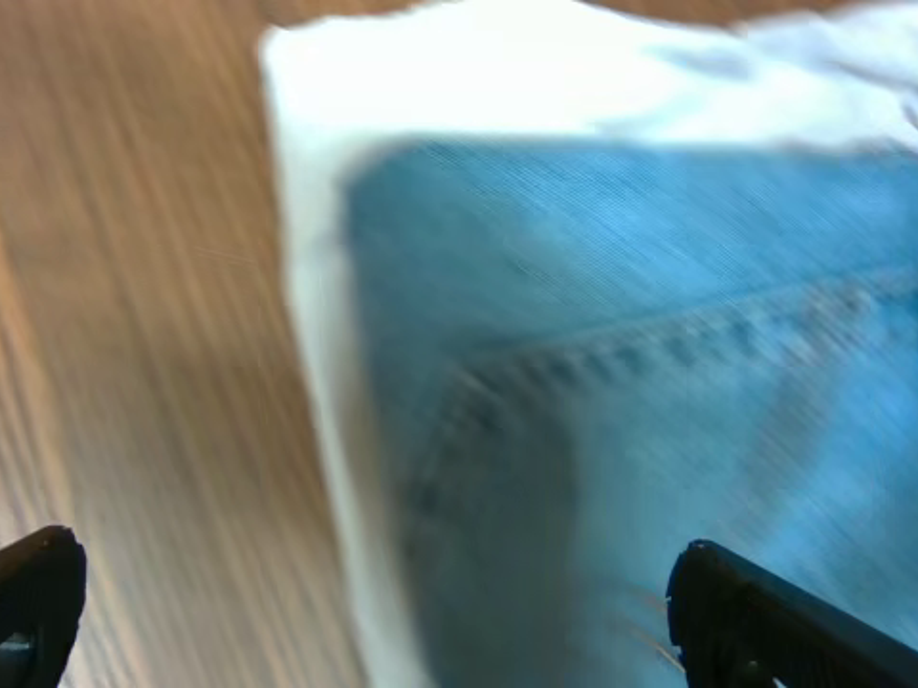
[request] For alignment with the denim, is a left correction of the hand required?
[reply] No.
[request] How far ahead of the fingertips, along the approach axis, is the denim? A rough figure will do. Spell it out.
[reply] One hundred twenty-six millimetres.
